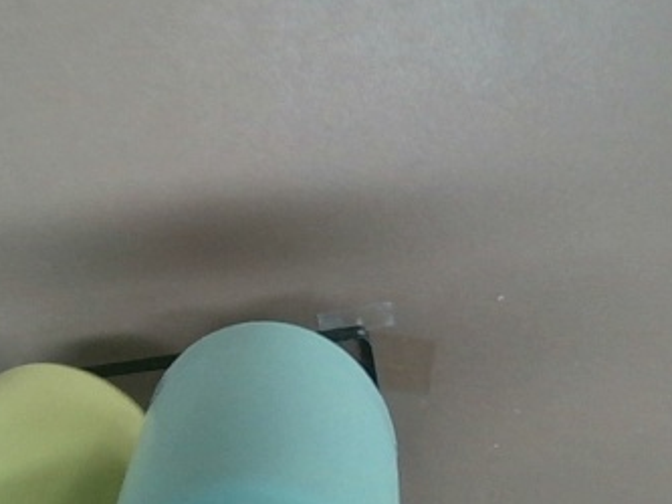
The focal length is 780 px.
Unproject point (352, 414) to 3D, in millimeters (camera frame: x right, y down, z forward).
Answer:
(3, 37, 175)

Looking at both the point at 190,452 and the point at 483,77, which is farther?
the point at 483,77

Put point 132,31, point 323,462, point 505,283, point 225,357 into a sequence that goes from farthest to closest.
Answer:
point 505,283
point 132,31
point 225,357
point 323,462

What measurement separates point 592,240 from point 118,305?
0.189 m

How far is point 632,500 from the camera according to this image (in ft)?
1.088

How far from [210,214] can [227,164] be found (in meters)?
0.021

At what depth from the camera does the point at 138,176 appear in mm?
300

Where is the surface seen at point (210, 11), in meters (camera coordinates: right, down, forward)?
(-0.046, -0.089, 0.290)

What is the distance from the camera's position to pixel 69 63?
0.957ft

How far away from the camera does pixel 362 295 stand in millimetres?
312

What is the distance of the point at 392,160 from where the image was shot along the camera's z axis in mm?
302

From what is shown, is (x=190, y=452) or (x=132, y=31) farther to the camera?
(x=132, y=31)

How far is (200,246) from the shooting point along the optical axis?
12.05 inches

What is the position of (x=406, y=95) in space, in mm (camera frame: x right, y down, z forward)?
(26, -59, 298)

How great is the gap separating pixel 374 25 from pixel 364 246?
8.3cm

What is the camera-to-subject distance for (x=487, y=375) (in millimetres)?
319

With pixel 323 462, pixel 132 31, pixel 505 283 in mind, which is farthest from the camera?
pixel 505 283

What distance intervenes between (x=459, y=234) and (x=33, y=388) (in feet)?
0.549

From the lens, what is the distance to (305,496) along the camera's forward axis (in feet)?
0.444

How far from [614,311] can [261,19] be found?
179 mm

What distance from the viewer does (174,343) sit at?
1.025 feet

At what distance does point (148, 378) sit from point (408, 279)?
113 mm

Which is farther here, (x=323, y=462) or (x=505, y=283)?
(x=505, y=283)
